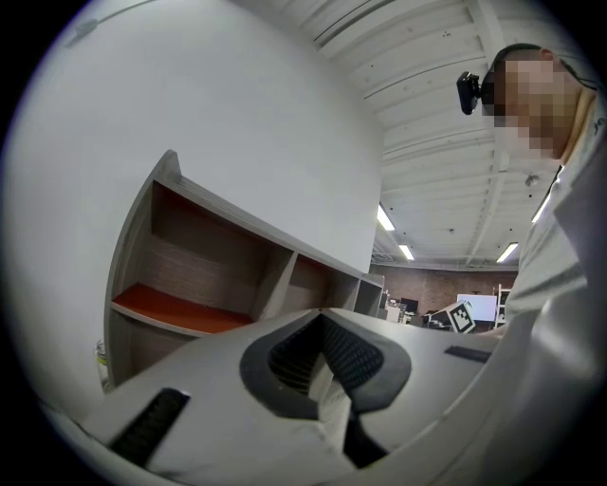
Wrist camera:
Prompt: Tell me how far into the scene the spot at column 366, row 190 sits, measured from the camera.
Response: 32.7 inches.

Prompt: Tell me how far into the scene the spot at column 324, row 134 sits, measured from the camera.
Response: 23.2 inches.

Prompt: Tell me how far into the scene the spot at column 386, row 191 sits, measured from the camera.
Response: 79.8 inches.

